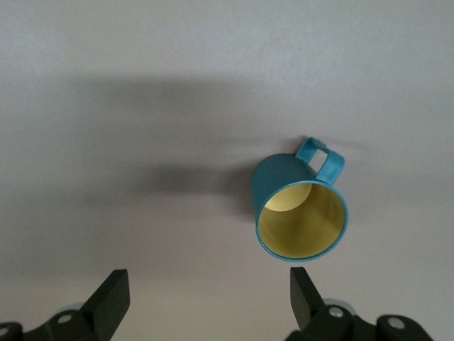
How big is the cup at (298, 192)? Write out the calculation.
True span ~ 11.4 cm
Edge pixels: (296, 154), (304, 261)
Span in the image = sqrt((304 - 296)**2 + (261 - 154)**2) = 107 px
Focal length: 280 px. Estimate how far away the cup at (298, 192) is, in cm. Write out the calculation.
Distance from the camera = focal length * true span / span in the image = 280 * 11.4 / 107 = 29.8 cm
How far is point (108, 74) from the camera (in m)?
0.293
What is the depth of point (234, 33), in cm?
27.8
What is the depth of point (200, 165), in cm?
32.6
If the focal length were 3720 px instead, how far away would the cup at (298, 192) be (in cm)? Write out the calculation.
Distance from the camera = focal length * true span / span in the image = 3720 * 11.4 / 107 = 396.3 cm
